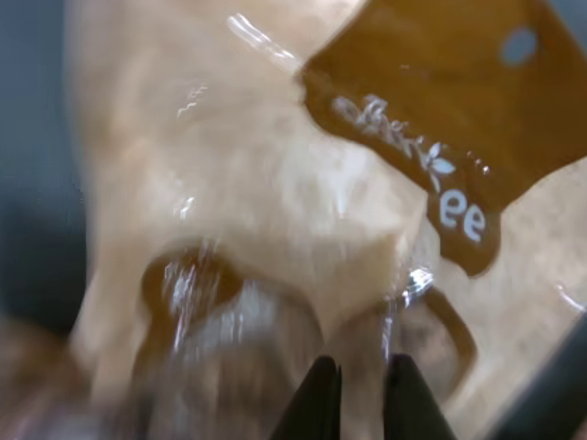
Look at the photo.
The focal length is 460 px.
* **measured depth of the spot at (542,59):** 130 mm
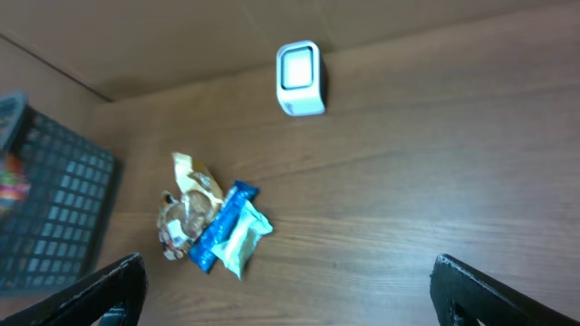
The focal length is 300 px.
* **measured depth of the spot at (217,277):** 567 mm
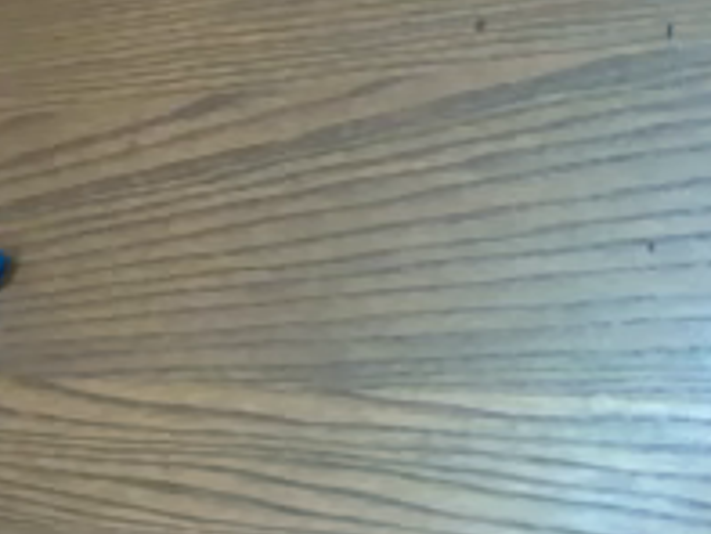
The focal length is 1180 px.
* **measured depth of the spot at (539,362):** 425 mm
